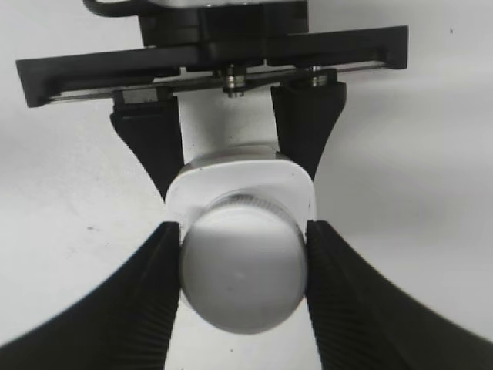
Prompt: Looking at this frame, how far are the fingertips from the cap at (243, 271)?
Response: 1.7 cm

